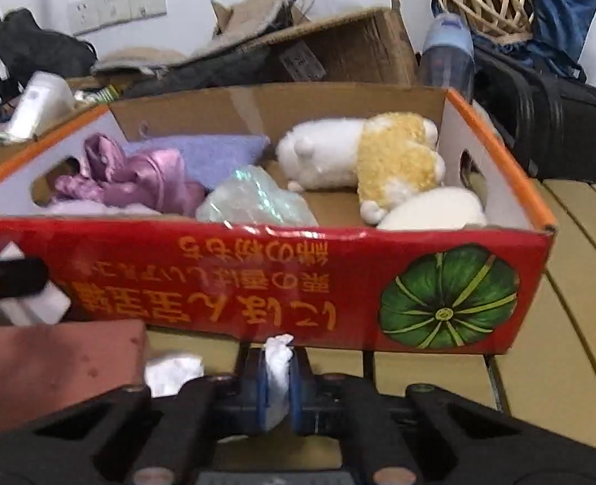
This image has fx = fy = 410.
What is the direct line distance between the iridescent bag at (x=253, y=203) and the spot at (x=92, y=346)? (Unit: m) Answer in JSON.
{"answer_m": 0.095}

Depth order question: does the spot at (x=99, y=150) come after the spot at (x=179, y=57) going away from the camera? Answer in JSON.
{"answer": false}

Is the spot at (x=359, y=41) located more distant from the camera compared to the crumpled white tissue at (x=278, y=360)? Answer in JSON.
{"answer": true}

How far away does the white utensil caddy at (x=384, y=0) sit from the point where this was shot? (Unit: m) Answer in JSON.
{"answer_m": null}

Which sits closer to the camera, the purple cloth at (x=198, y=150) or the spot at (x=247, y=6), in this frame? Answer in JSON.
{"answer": "purple cloth at (x=198, y=150)"}

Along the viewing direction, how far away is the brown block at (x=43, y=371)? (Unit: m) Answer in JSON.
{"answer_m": 0.136}

